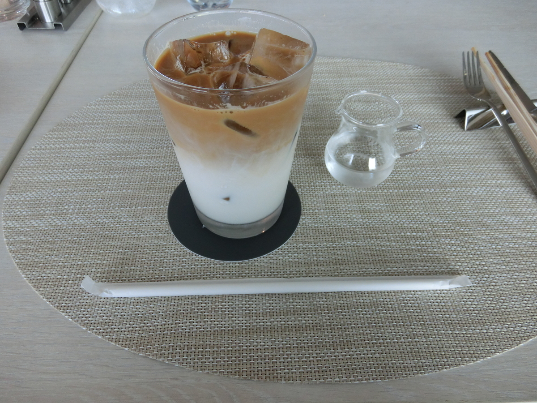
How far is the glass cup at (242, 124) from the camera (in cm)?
23.8
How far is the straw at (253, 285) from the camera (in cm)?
23.9
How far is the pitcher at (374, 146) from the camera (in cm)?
28.4
